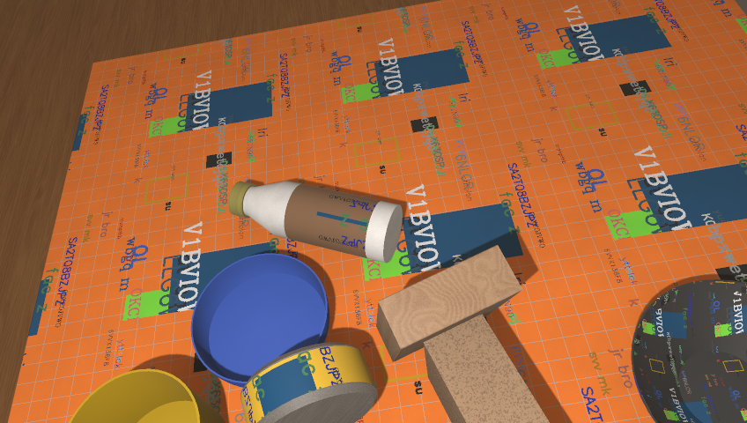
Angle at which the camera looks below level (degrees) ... 55
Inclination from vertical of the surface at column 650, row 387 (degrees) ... 47
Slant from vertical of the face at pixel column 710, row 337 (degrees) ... 51
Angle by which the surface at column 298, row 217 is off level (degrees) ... 39
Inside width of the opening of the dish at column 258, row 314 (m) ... 0.10
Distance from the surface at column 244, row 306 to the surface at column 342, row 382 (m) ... 0.14
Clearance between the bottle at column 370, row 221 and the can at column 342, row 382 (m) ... 0.08
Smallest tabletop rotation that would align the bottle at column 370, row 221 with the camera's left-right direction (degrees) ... 19
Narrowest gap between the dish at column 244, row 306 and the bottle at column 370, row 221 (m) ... 0.02
